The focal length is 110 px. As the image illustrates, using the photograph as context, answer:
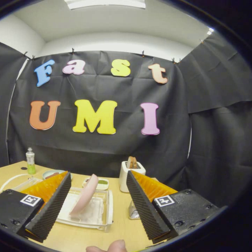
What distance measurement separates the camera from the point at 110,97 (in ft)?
2.87

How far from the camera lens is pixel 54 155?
2.468 ft

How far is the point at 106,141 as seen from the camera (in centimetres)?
84.2

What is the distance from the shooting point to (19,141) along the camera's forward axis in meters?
0.69

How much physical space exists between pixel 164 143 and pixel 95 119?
2.023ft

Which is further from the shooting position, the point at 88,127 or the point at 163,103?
the point at 163,103

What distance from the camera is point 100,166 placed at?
2.667 feet

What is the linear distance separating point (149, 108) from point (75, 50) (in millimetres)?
1063

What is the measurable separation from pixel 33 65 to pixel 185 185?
212.3cm

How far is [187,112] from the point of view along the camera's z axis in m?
0.96

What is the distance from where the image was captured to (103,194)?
1.503 ft

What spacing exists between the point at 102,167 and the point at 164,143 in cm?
56.4

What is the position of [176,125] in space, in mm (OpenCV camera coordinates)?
(464, -8, 950)

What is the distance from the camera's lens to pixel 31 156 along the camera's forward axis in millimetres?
488

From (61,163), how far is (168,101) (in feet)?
3.66

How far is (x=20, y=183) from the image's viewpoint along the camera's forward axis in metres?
0.31

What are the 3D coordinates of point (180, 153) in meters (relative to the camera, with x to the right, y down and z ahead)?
(0.521, 0.276, 0.922)

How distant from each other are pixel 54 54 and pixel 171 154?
1647 mm

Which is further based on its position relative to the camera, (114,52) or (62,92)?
(114,52)

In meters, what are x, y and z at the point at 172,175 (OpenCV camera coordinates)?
(0.471, 0.519, 0.897)
